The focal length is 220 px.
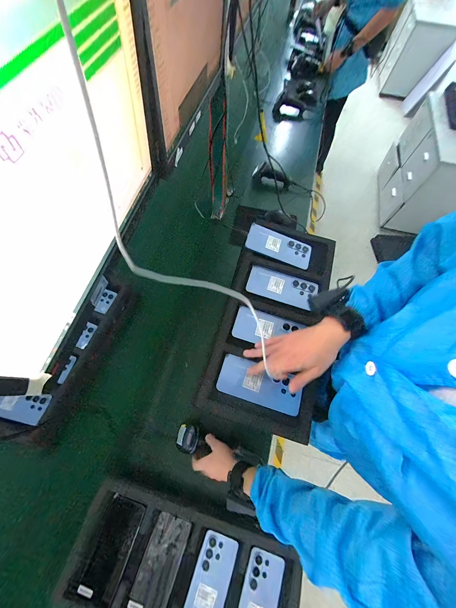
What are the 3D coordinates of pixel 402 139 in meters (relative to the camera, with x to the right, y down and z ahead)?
(1.006, -0.950, 1.291)

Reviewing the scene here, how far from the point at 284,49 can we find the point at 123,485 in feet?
6.66

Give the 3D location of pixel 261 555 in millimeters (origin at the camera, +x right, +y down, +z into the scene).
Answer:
(75, 560, 497)

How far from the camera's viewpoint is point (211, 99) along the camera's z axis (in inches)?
23.67

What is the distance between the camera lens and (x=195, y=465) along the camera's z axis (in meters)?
0.52

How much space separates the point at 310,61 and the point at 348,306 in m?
1.62

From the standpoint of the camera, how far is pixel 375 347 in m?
0.32

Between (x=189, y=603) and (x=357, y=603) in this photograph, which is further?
(x=189, y=603)

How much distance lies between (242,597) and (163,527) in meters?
0.21

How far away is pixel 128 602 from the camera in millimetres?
457

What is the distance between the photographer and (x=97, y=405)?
60.5 cm

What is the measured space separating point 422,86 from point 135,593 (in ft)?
7.74

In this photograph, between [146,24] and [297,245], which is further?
[297,245]

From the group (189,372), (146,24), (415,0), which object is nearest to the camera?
(146,24)

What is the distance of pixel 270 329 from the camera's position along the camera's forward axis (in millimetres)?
501

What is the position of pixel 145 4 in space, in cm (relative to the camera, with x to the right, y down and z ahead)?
(-8.4, -30.7, 22.9)

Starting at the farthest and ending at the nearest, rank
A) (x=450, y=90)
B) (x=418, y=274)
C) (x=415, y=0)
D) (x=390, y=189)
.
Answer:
1. (x=390, y=189)
2. (x=450, y=90)
3. (x=415, y=0)
4. (x=418, y=274)

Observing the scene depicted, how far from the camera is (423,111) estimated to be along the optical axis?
1162 mm

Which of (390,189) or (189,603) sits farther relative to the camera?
(390,189)

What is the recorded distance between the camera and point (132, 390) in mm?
637

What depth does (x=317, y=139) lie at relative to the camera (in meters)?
1.43

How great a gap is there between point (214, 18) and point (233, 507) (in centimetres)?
107.5

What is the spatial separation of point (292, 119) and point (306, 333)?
128.9 centimetres
